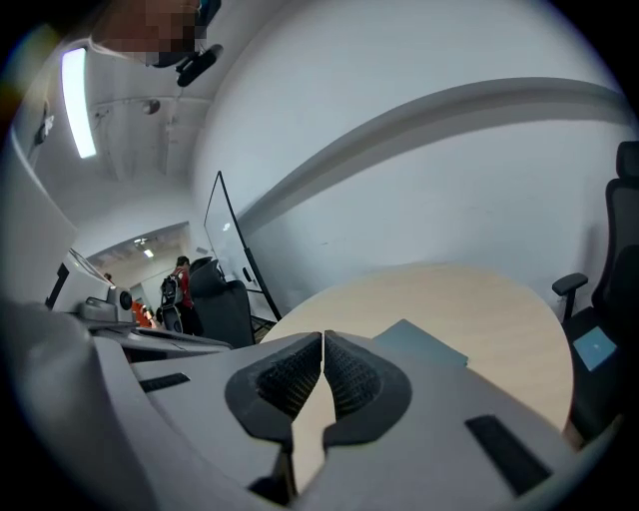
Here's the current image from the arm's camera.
Operator: Find the depth of point (391,323). (Unit: meters) Return JSON.
Robot: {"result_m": 0.430}
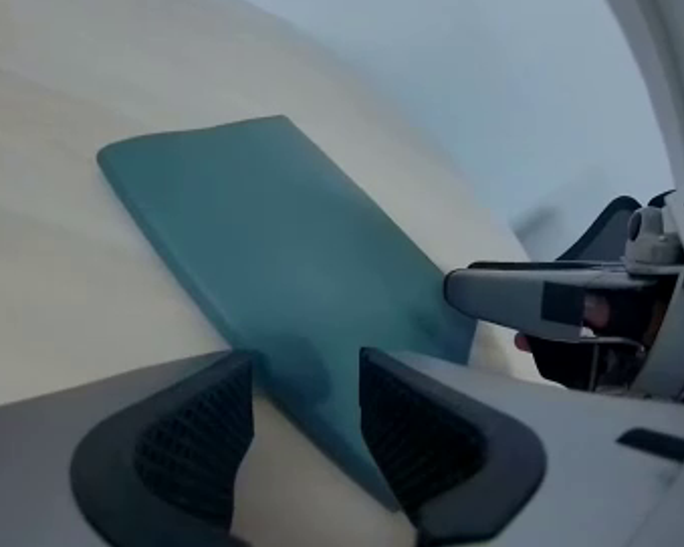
Operator: Find the depth of point (582,214). (Unit: meters) Return JSON.
Robot: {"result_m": 1.200}
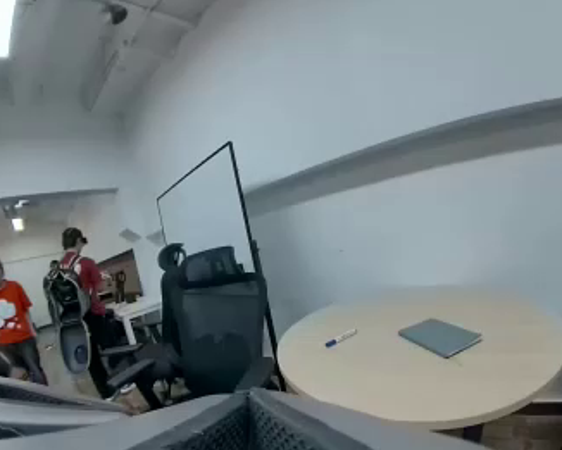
Operator: Find the depth of point (245,52). (Unit: meters) Return JSON.
Robot: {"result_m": 1.782}
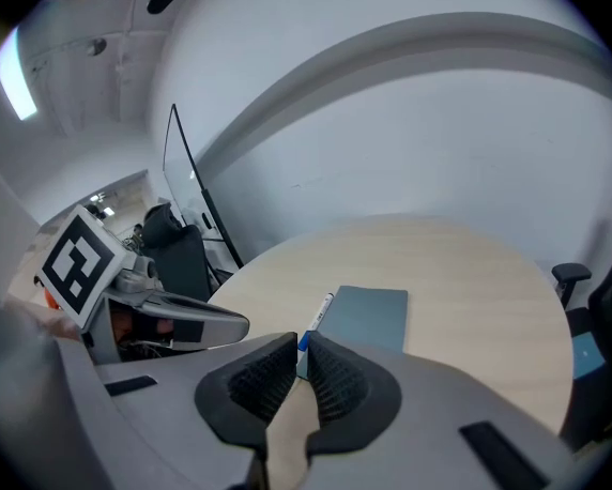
Operator: Find the depth of point (168,159). (Unit: meters) Return JSON.
Robot: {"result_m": 1.124}
